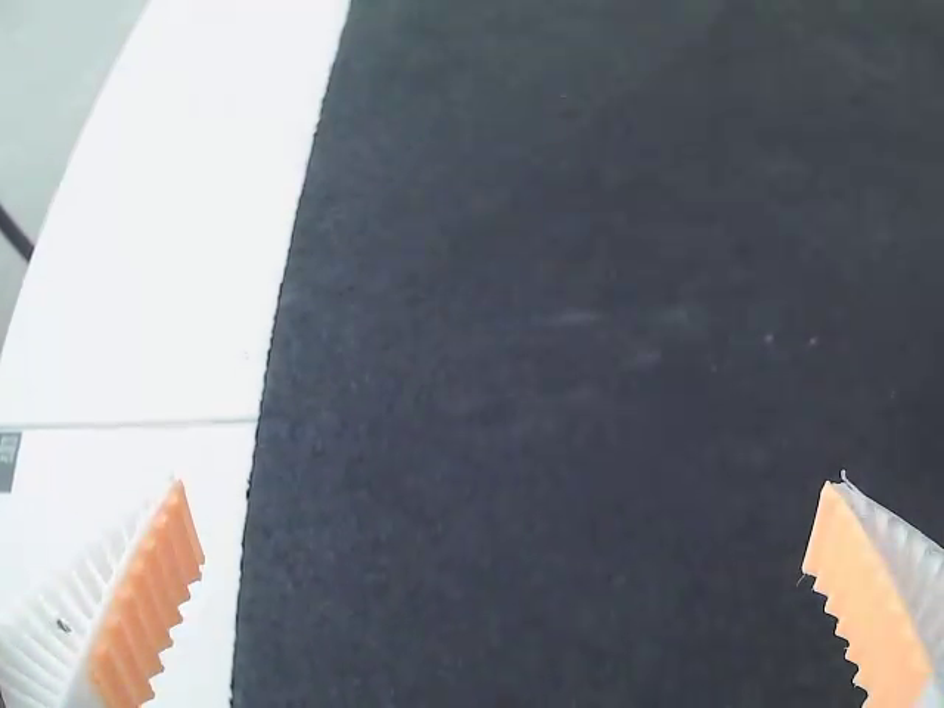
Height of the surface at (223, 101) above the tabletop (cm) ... 0
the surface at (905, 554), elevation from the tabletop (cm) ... 29
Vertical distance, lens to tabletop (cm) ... 39
